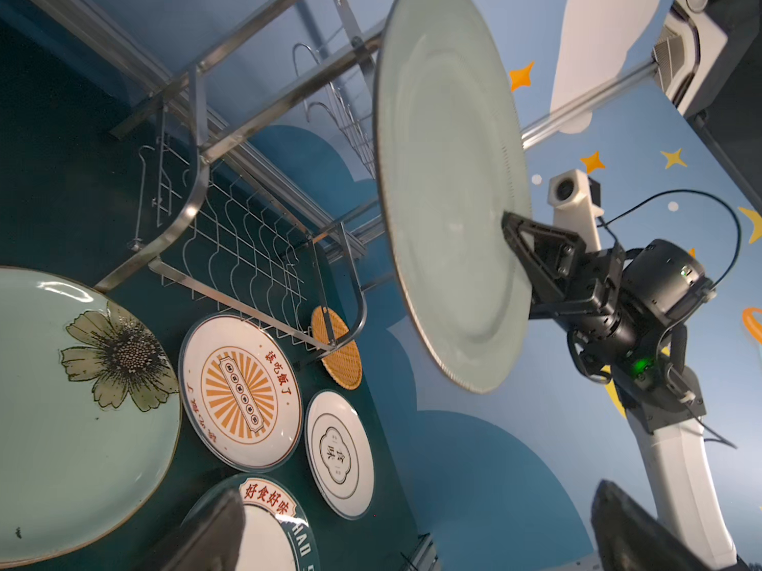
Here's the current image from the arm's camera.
- Would shoving the cream blossom plate at (59, 405) leftward bring it closer to the middle of the picture?
- no
- If this photo were printed on thin paper and viewed from the back against a light, which side would the cream blossom plate at (59, 405) be on, left or right?
- right
